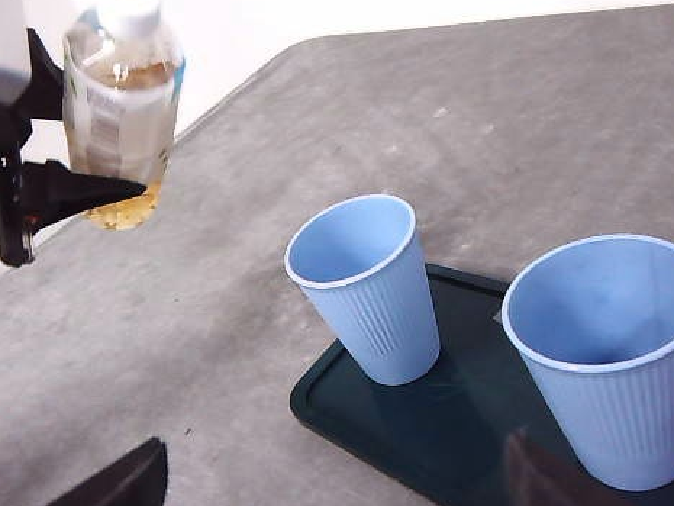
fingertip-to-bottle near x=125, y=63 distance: 0.28 m.
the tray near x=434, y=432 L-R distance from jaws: 0.06 m to the right.
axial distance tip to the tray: 0.22 m.
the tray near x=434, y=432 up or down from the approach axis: Down.
